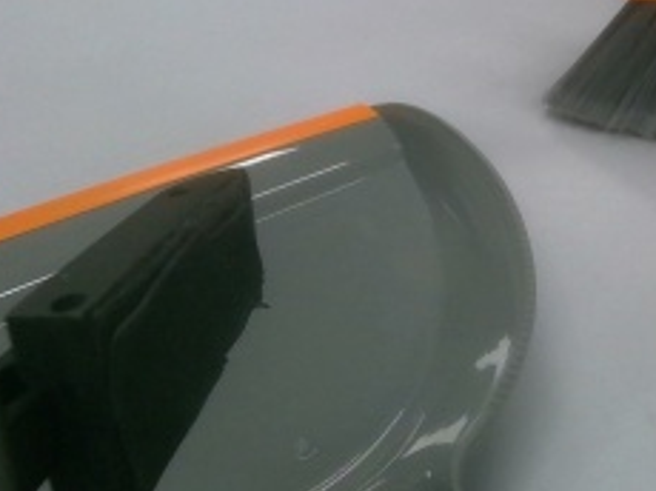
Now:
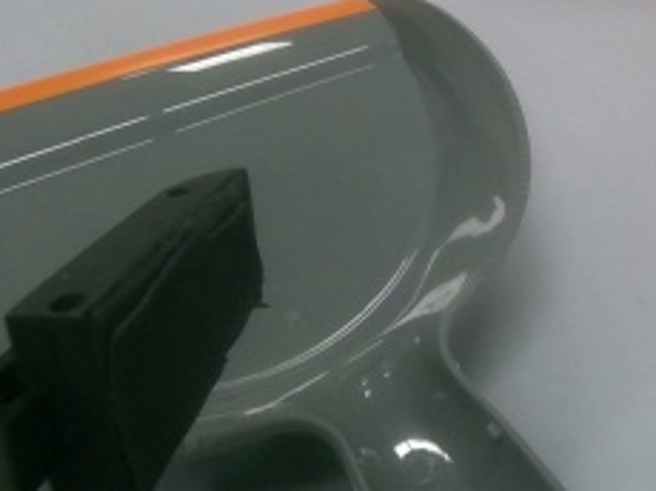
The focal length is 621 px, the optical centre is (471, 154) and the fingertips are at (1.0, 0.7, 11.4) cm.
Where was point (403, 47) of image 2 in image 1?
[405, 154]
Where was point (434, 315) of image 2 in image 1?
[446, 447]
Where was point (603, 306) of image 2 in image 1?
[612, 425]
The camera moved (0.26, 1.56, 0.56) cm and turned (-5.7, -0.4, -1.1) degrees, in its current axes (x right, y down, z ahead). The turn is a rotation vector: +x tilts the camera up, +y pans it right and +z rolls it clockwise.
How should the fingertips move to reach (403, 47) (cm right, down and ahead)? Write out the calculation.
Same point in image 1: (405, 154)
Lens distortion: small
Corrected for the turn = (405, 154) rotated by (5.7, 0.4, 1.1) degrees = (410, 91)
Shift in y = 91 - 47 = 44 px
Pixels from centre = 91 - 154 = -63 px
Depth = (focal length · move down - pixels from centre · move ahead) / shift = (621 · 1.56 - (-63) · 0.56) / 44 = (968.76 - (-35.28)) / 44 = 1004.04 / 44 = 22.8 cm
Right of the camera = (x - centre x) · depth / focal length = (403 - 471) · 22.8 / 621 = -2.5 cm
Down from the camera = (y - centre y) · depth / focal length = (47 - 154) · 22.8 / 621 = -3.9 cm
From the fingertips = (right, down, depth) - fingertips = (-2.5, -3.9, 22.8) - (1.0, 0.7, 11.4) = (-3.5, -4.6, 11.4) cm
Would closing now pinch that exact spot? no
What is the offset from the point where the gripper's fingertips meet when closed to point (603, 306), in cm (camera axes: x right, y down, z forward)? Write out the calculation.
Same point in image 1: (612, 425)
Lens distortion: small
Corrected for the turn = (612, 425) rotated by (5.7, 0.4, 1.1) degrees = (607, 357)
Shift in y = 357 - 306 = 51 px
Pixels from centre = 357 - 154 = 203 px
Depth = (focal length · move down - pixels from centre · move ahead) / shift = (621 · 1.56 - 203 · 0.56) / 51 = (968.76 - 113.68) / 51 = 855.08 / 51 = 16.8 cm
Right of the camera = (x - centre x) · depth / focal length = (603 - 471) · 16.8 / 621 = 3.6 cm
Down from the camera = (y - centre y) · depth / focal length = (306 - 154) · 16.8 / 621 = 4.1 cm
From the fingertips = (right, down, depth) - fingertips = (3.6, 4.1, 16.8) - (1.0, 0.7, 11.4) = (2.6, 3.4, 5.4) cm
Would closing now pinch that exact spot? no
